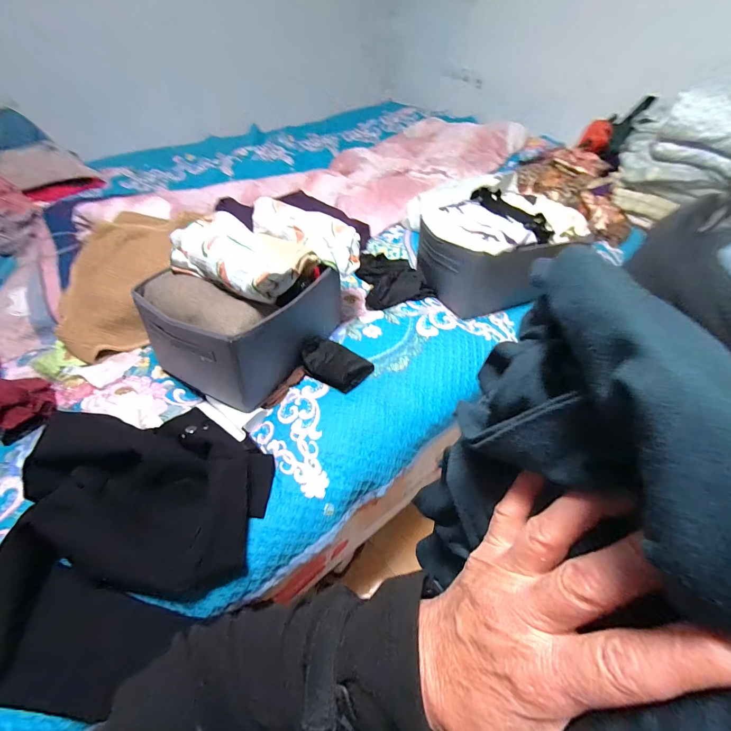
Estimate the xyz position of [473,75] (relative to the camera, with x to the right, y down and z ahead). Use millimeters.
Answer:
(576, -1550, 1759)

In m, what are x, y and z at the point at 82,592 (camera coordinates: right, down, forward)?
(-0.379, 0.303, 0.440)

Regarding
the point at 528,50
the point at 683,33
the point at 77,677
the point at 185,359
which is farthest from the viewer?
the point at 528,50

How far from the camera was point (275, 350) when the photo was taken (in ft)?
2.06

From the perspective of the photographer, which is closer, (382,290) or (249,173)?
(382,290)

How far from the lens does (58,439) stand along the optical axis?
0.48m

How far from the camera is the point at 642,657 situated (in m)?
0.11

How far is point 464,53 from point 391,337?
2025 mm

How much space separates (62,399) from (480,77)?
227.6 cm

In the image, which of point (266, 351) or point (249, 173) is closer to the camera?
point (266, 351)

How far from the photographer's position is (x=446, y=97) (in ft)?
6.46

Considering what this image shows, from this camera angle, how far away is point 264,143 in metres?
1.62

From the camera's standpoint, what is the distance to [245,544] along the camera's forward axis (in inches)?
19.67

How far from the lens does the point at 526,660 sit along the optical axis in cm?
13.1

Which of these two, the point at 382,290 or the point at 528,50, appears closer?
the point at 382,290

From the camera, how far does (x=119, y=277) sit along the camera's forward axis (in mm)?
756

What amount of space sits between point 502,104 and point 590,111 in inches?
16.89

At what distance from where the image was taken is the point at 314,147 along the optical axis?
1.66 meters

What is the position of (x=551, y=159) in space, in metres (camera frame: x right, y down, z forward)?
(0.707, -0.784, 1.251)

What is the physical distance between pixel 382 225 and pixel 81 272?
2.818 feet

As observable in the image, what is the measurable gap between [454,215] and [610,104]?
1.38 m

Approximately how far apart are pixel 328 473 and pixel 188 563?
0.24 metres

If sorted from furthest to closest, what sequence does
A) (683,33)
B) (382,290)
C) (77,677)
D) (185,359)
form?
1. (683,33)
2. (382,290)
3. (185,359)
4. (77,677)
